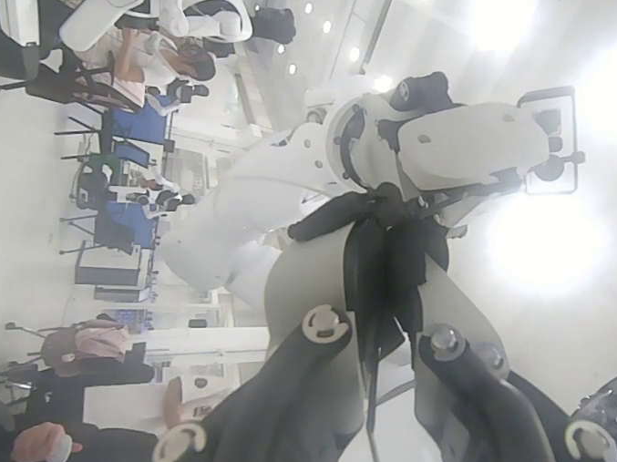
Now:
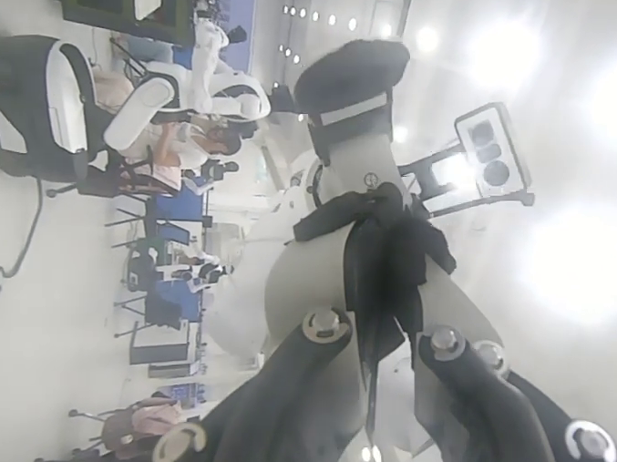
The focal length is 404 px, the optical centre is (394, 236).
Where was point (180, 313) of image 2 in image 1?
[133, 238]
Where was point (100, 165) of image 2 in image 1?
[53, 65]
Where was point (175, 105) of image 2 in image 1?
[145, 9]
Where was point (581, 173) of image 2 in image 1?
hidden
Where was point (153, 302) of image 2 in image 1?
[104, 223]
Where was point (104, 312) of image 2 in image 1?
[49, 226]
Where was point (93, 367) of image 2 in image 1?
[34, 282]
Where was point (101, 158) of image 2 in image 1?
[55, 57]
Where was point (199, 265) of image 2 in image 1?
[157, 191]
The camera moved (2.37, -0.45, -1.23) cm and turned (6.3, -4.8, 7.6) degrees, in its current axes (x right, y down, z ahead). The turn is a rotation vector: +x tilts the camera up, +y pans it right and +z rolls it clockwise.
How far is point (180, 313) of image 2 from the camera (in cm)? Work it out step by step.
Match in image 1: (133, 238)
Lens distortion: small
Corrected for the turn = (133, 238) rotated by (-6.3, 4.8, -7.6) degrees = (181, 313)
Disparity in x = 181 - 180 = 1 px, too small to triangulate
Depth ≈ 511.5 cm
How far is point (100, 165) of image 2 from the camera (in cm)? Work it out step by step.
Match in image 1: (53, 65)
Lens distortion: small
Corrected for the turn = (53, 65) rotated by (-6.3, 4.8, -7.6) degrees = (102, 163)
Disparity in x = 102 - 100 = 2 px, too small to triangulate
Depth ≈ 259.7 cm
